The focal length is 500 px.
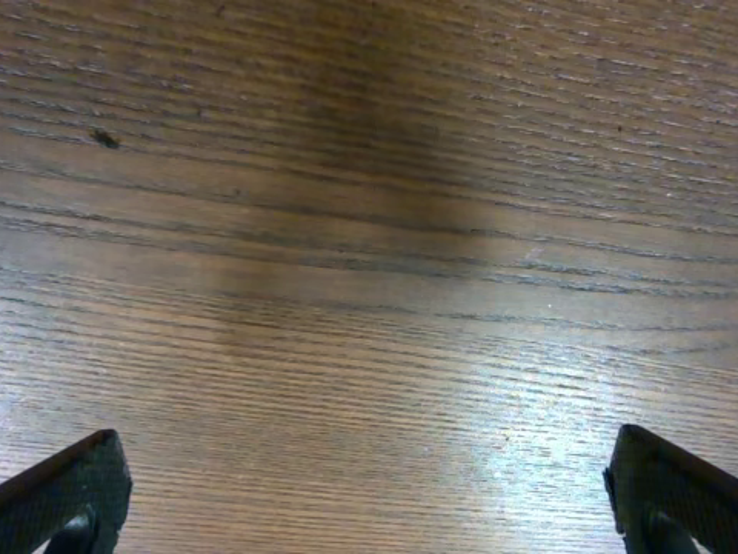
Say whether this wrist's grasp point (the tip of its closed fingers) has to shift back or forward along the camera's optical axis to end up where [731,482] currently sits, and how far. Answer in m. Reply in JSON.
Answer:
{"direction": "back", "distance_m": 0.025}

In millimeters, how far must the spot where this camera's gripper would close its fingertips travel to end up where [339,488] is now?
48

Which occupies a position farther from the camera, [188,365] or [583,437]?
[583,437]

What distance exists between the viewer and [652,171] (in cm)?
11.1

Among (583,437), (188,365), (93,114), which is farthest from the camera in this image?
(583,437)

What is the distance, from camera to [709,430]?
0.142 metres

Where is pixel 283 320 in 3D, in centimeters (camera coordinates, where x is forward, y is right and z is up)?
(11.6, -2.0, -1.0)

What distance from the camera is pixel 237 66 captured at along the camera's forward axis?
0.096 m

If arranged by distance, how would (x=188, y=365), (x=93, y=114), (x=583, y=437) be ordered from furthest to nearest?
1. (x=583, y=437)
2. (x=188, y=365)
3. (x=93, y=114)

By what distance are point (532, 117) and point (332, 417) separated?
3.35 inches

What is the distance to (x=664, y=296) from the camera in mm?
124

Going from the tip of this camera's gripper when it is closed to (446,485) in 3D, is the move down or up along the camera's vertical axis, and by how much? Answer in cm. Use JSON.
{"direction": "down", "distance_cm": 2.5}

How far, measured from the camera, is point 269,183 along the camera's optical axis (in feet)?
0.342

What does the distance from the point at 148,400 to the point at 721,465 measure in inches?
6.47

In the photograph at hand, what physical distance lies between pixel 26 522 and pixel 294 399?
0.205ft

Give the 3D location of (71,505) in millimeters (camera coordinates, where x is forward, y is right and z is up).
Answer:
(78, -47, -36)

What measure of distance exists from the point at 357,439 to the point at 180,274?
6.1 cm

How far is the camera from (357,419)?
12.8 cm

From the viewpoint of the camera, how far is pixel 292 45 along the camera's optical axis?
3.74 inches

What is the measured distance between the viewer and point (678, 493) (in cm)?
7.4

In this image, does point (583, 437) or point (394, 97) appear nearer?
point (394, 97)

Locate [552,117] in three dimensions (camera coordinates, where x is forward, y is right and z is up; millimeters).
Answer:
(105, 39, 34)

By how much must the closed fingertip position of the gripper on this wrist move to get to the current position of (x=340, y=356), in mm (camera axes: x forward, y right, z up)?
(26, -7, 15)

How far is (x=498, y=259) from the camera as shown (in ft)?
0.380

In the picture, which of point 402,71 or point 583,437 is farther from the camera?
point 583,437

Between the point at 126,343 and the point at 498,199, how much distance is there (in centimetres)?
9.0
